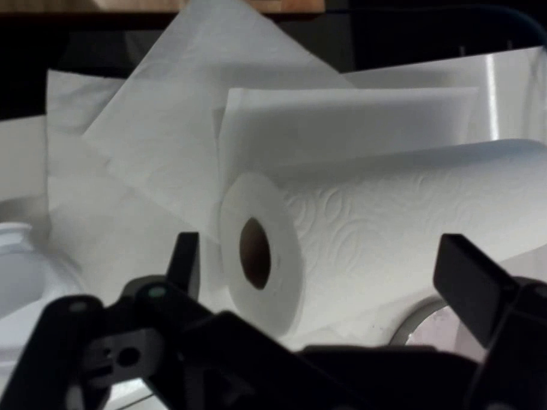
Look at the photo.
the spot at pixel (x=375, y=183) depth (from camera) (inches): 11.2
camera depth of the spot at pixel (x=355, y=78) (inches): 15.3
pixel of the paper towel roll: (x=423, y=215)
